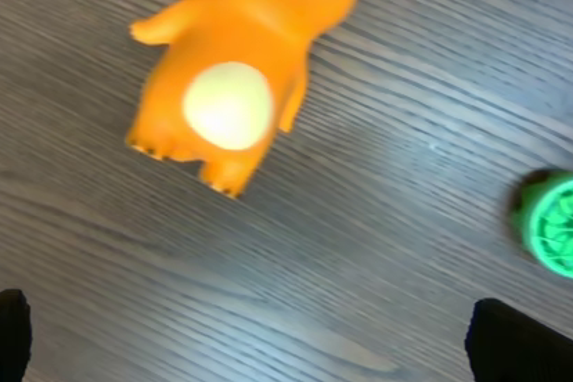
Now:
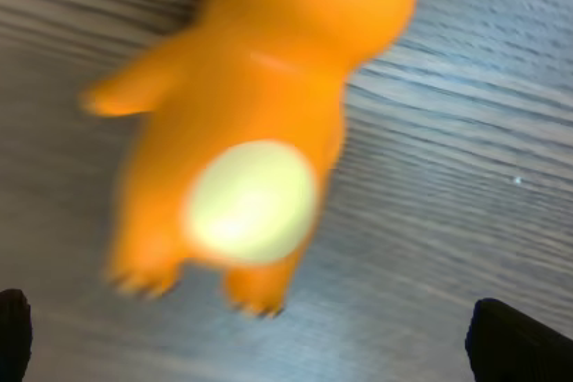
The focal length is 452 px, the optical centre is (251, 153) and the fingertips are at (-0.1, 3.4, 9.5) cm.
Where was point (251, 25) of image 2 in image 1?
out of view
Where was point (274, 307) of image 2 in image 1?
[233, 190]
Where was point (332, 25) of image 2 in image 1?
out of view
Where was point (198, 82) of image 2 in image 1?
[206, 23]
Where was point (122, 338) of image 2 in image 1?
[120, 231]
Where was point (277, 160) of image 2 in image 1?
[249, 77]
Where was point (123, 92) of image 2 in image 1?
[156, 27]
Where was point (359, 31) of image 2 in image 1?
[318, 5]
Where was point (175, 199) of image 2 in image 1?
[178, 94]
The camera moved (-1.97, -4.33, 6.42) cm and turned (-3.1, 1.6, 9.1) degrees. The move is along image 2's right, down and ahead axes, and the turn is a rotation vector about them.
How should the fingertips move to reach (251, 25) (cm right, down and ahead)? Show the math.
In image 1: out of view, so can't triangulate
Depth by eye: about 12.8 cm
Right of the camera = (x - centre x) * depth / focal length = (251 - 251) * 12.8 / 452 = 0.0 cm
Down from the camera = (y - centre y) * depth / focal length = (25 - 153) * 12.8 / 452 = -3.6 cm
From the fingertips = (right, down, depth) - fingertips = (0.0, -3.6, 12.8) - (-0.1, 3.4, 9.5) = (0.1, -7.0, 3.3) cm
Between the fingers? no
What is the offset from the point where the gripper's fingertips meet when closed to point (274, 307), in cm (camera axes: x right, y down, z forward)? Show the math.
In image 1: (233, 190)
Lens distortion: small
Corrected for the turn = (233, 190) rotated by (3.1, -1.6, -9.1) degrees = (225, 169)
Parallax in y = 169 - 307 = -138 px
Pixels from centre = 169 - 153 = 16 px
Depth = (focal length * move down - pixels from centre * move ahead) / parallax = (452 * (-4.33) - 16 * 6.42) / (-138) = (-1957.16 - 102.72) / (-138) = -2059.88 / (-138) = 14.9 cm
Right of the camera = (x - centre x) * depth / focal length = (274 - 251) * 14.9 / 452 = 0.8 cm
Down from the camera = (y - centre y) * depth / focal length = (307 - 153) * 14.9 / 452 = 5.1 cm
From the fingertips = (right, down, depth) - fingertips = (0.8, 5.1, 14.9) - (-0.1, 3.4, 9.5) = (0.9, 1.7, 5.4) cm
Between the fingers? no
